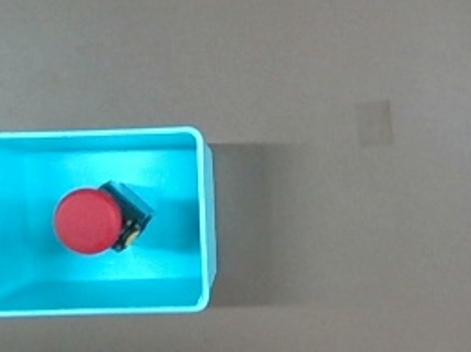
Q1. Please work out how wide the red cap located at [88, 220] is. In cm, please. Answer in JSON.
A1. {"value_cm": 3.7}

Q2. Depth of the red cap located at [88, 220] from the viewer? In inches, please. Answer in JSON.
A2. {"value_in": 15.9}

